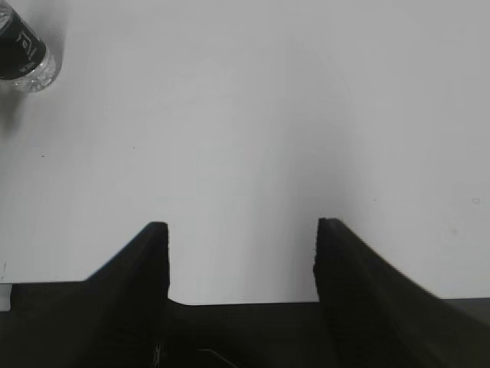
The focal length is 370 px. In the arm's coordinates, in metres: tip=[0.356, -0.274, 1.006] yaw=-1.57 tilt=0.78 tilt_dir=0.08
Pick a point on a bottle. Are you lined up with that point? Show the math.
Bottle: at (27, 65)
Where the gripper would land if lowered straight down: (257, 288)
Offset right in the image ~ -0.238 m
Offset up in the image ~ 0.227 m
Image right, in the arm's axes = (cos(yaw), sin(yaw)) = (cos(-1.57), sin(-1.57)) = (0.001, -1.000)
Image up, in the arm's axes = (-sin(yaw), cos(yaw)) = (1.000, 0.001)
Move = offset right * image right + offset up * image up = -0.238 * (0.001, -1.000) + 0.227 * (1.000, 0.001) = (0.227, 0.238) m
New position = tip + move = (0.356, -0.274) + (0.227, 0.238) = (0.583, -0.036) m
Length of the move = sqrt(0.227**2 + 0.238**2) = 0.329 m
Lined up (within 0.02 m)? 0.329 >= 0.02, so no
